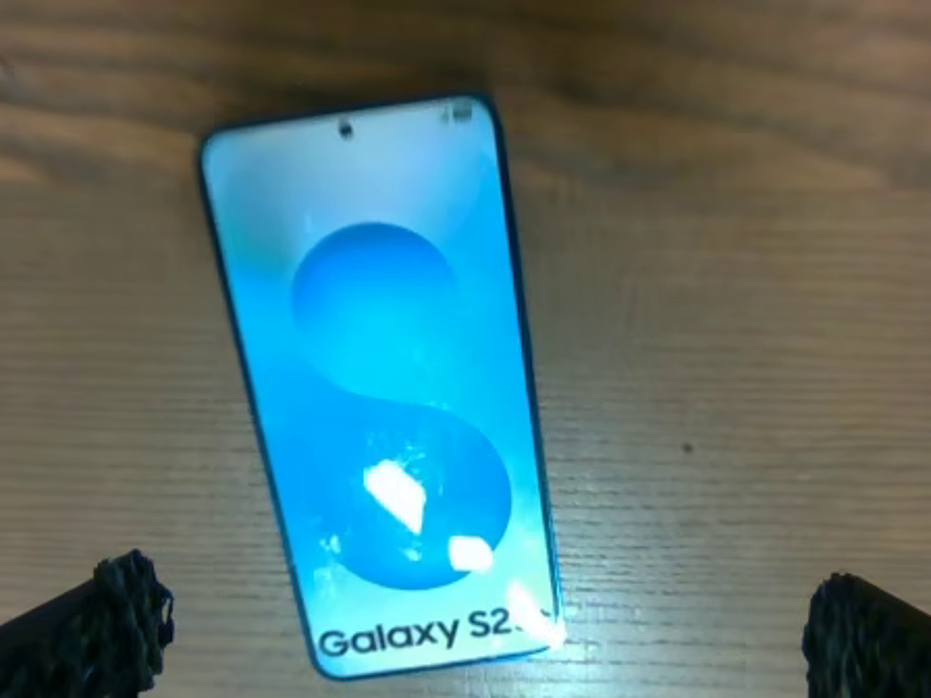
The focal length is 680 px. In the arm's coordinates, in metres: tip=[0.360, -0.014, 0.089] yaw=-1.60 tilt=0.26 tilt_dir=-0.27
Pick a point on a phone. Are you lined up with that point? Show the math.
Phone: pixel (358, 196)
Where the gripper would land: (460, 435)
Error right in the image ≈ -0.025 m
Error up in the image ≈ 0.061 m
Image right, in the arm's axes = (cos(yaw), sin(yaw)) = (cos(-1.60), sin(-1.60)) = (-0.029, -1.000)
Image up, in the arm's axes = (-sin(yaw), cos(yaw)) = (1.000, -0.029)
Move = error right × image right + error up × image up = -0.025 × (-0.029, -1.000) + 0.061 × (1.000, -0.029) = (0.062, 0.023) m
Target = tip + move = (0.360, -0.014) + (0.062, 0.023) = (0.422, 0.009) m
Length of the move = √(0.062² + 0.023²) = 0.066 m
Lined up (within 0.02 m)? 0.066 ≥ 0.02, so no
